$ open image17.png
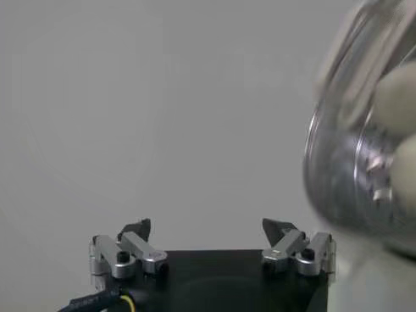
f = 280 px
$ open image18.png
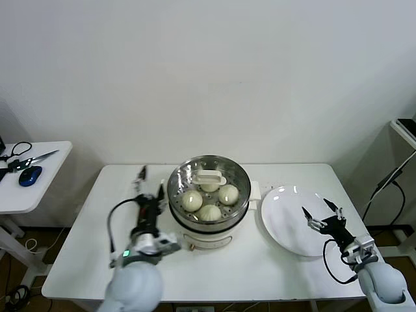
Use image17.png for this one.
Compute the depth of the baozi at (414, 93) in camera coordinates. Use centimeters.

28.5 centimetres.

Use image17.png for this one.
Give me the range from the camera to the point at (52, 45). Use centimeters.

55.1 centimetres.

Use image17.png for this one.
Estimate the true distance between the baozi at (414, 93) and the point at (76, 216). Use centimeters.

60.9 centimetres.

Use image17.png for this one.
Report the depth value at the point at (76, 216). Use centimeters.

58.7 centimetres.

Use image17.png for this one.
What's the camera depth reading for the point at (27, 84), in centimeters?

56.4 centimetres.

